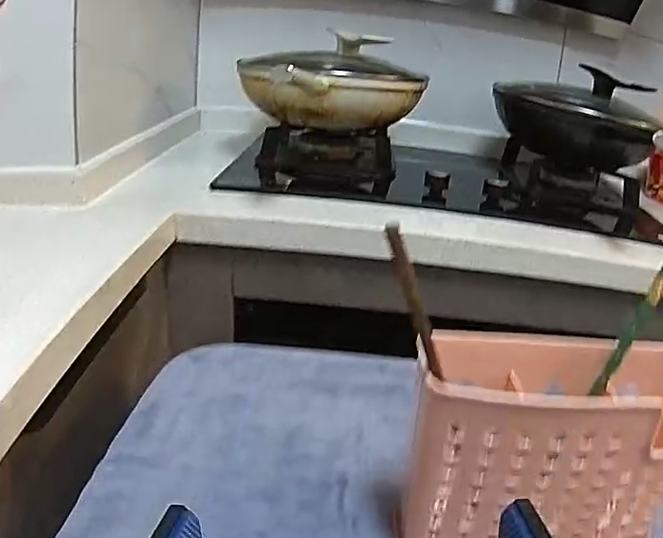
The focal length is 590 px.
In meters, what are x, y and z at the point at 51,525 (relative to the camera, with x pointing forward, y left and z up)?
(0.459, 0.262, -0.226)

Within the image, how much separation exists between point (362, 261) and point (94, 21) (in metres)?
0.51

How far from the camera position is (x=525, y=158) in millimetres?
1139

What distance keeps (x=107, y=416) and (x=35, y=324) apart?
0.539 feet

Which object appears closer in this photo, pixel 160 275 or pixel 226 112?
pixel 160 275

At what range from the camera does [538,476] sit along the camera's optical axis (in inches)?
11.97

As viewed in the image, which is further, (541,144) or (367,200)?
(541,144)

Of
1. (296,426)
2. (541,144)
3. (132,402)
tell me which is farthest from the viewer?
(541,144)

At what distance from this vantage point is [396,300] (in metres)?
0.80

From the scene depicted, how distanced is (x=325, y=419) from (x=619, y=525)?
0.26 m

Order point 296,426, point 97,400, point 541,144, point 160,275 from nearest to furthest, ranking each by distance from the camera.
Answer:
1. point 296,426
2. point 97,400
3. point 160,275
4. point 541,144

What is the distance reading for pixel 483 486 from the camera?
12.21 inches

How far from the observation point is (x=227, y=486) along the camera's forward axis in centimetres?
40.6

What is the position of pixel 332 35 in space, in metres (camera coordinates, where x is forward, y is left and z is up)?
(1.214, 0.000, 0.511)

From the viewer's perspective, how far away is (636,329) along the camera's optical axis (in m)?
0.33

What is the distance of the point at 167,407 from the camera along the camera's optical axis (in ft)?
1.61

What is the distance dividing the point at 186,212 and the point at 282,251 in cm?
13.9

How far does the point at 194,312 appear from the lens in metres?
0.83

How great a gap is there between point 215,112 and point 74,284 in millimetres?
839

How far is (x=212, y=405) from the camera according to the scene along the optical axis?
1.636 ft

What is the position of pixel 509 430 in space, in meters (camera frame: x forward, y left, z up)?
(0.292, -0.094, -0.084)

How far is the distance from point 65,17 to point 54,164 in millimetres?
207

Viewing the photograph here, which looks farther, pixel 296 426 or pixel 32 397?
pixel 296 426
